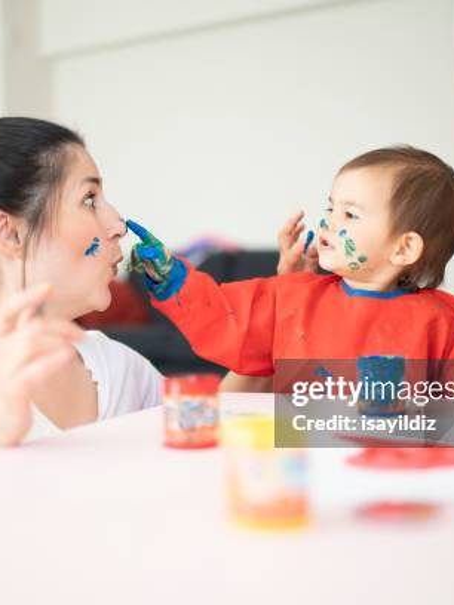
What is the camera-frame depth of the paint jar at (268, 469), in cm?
61.1
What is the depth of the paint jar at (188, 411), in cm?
86.3
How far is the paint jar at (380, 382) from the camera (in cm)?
101.6
